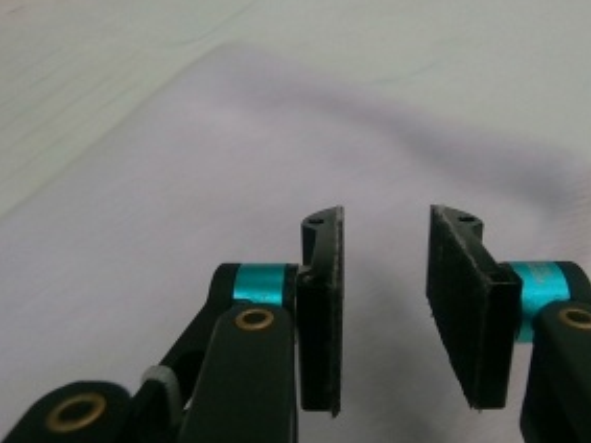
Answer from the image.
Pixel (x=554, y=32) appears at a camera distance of 0.228 m.
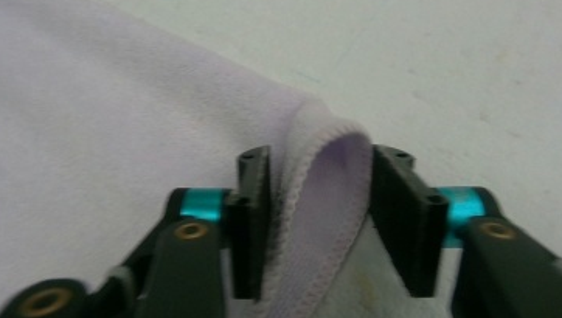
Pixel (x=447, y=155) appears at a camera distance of 0.115 m.
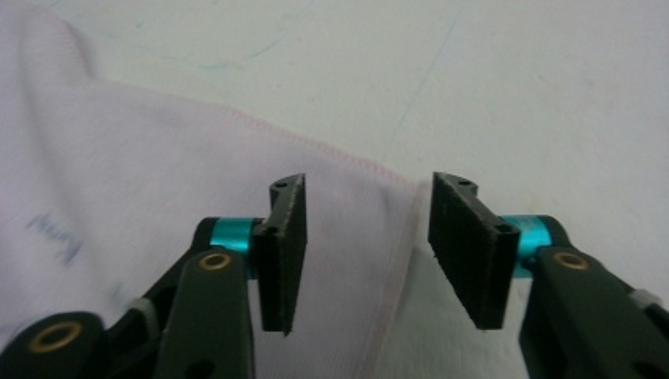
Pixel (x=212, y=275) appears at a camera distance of 0.063 m.
